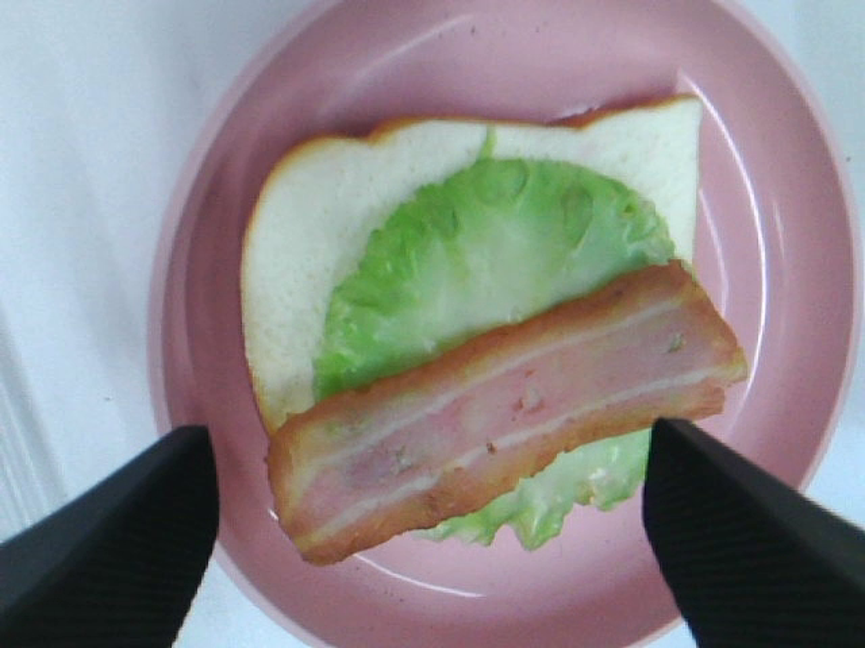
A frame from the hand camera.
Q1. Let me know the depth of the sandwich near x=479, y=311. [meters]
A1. 0.179m

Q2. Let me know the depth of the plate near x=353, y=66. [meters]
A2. 0.176m

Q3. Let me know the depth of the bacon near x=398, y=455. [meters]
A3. 0.175m

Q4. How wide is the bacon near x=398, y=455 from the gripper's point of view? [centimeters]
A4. 4.1cm

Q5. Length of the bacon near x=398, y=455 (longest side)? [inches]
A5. 5.3in

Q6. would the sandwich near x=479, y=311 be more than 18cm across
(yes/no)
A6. No

